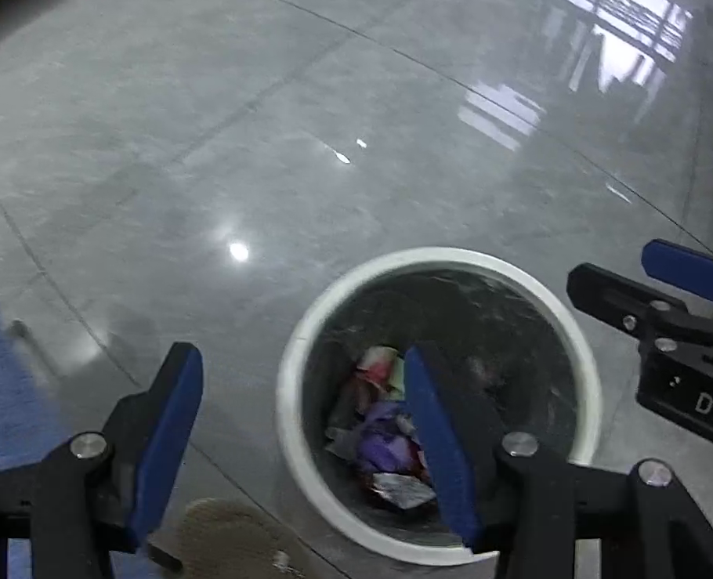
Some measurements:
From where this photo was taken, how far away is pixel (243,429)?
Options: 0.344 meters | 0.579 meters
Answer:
0.579 meters
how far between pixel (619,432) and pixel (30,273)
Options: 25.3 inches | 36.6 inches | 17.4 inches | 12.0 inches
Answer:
36.6 inches
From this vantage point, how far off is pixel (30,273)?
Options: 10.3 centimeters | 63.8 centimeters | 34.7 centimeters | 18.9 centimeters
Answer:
63.8 centimeters
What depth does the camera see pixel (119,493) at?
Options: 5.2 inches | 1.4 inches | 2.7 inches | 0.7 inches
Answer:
2.7 inches
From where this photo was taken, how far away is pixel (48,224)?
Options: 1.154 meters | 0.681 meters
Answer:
0.681 meters
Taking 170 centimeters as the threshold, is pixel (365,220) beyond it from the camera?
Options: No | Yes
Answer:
No
